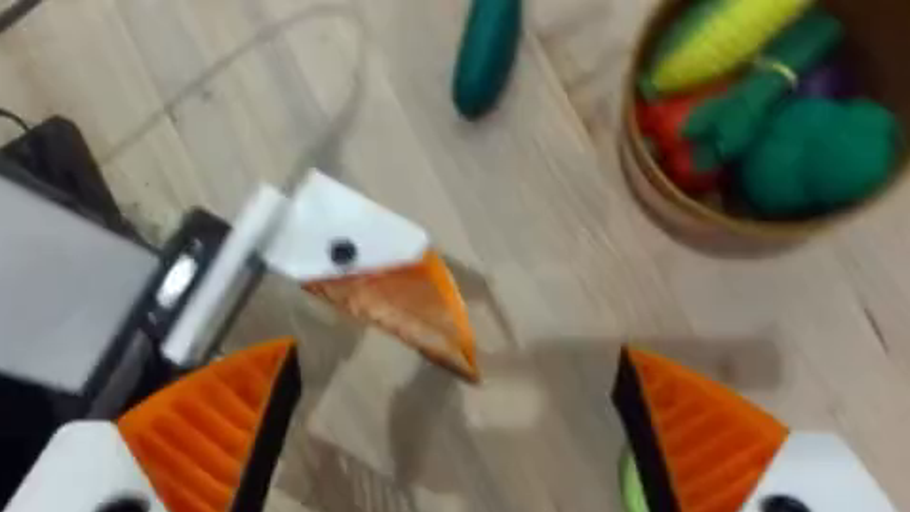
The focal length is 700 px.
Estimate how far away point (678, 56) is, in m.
0.335
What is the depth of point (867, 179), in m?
0.304
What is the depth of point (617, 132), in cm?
41.8
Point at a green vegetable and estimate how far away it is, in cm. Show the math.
Location: (482, 73)
Edges: (459, 50), (512, 64)
Apparent span = √((512 − 459)² + (64 − 50)²) = 55 px
Actual span ≈ 3.2 cm
Distance = focal length × actual span / apparent span = 700 × 3.2 / 55 = 40.7 cm
